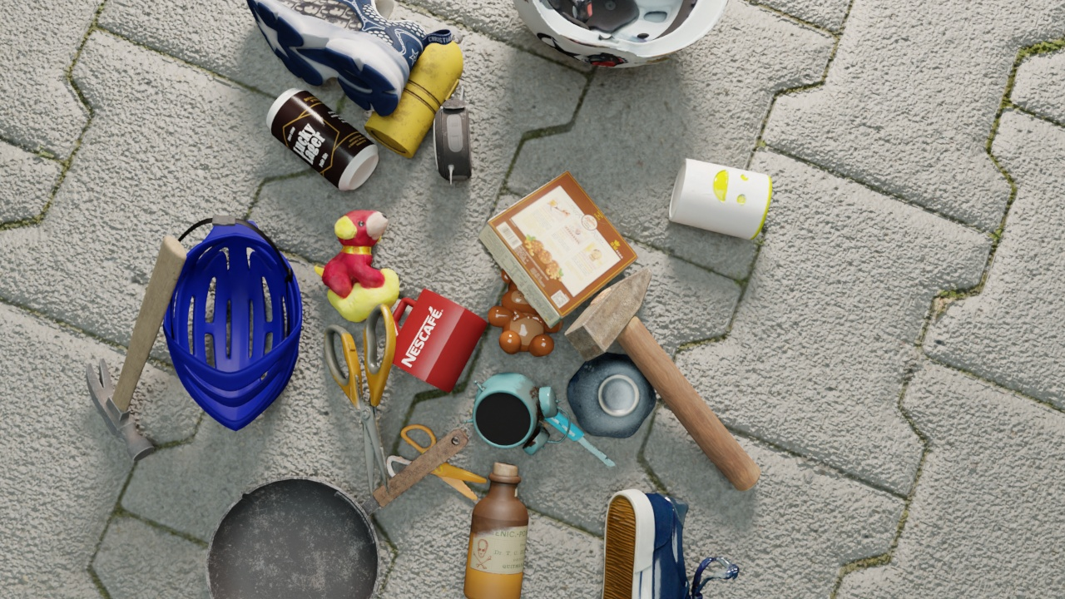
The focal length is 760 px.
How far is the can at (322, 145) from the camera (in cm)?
94.3
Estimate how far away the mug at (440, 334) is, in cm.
92.3
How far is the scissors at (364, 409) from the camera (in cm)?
90.3
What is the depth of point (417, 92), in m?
0.921
